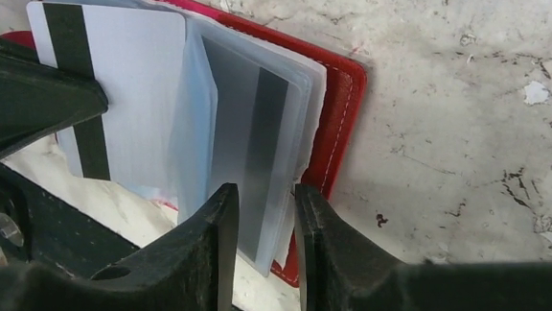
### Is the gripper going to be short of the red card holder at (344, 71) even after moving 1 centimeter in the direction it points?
Yes

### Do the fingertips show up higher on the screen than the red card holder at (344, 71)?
No

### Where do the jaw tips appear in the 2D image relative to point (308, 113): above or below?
Below

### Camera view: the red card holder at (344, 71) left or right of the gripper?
Right

